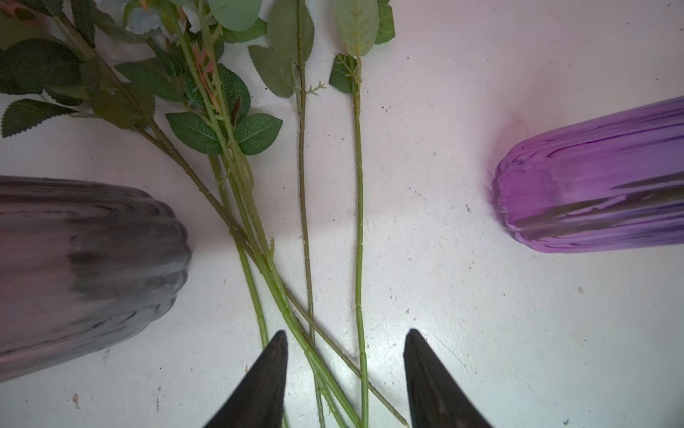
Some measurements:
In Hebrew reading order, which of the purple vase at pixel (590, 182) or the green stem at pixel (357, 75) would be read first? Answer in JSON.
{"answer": "the purple vase"}
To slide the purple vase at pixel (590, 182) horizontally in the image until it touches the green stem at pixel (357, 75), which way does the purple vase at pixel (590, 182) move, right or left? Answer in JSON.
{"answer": "left"}
